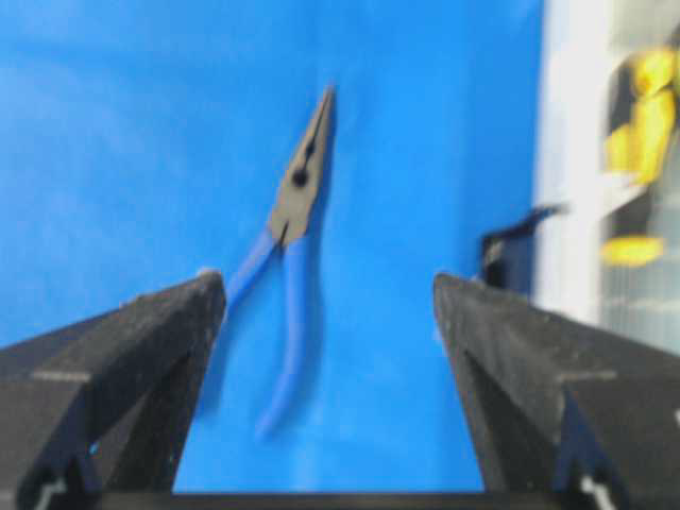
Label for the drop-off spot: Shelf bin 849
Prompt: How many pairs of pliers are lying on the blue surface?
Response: One

Prompt: How much distance separates the camera from the spot at pixel [643, 200]? Round it. Say it as you would aloud.
Response: Twenty-nine centimetres

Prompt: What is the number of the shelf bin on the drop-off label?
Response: 849

Prompt: Find the distance between the nipper at [288, 244] and the camera. Round it. Say it as you would aloud.
Response: Thirty-one centimetres

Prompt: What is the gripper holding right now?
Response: Nothing

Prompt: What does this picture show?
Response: A pair of pliers with blue handles lies on a blue surface between two dark gripper fingers, with some blurry yellow and black items off to the right.

Prompt: What's the camera depth reading for the spot at pixel [653, 124]? Round it. Say it as you would aloud.
Response: Twenty-eight centimetres

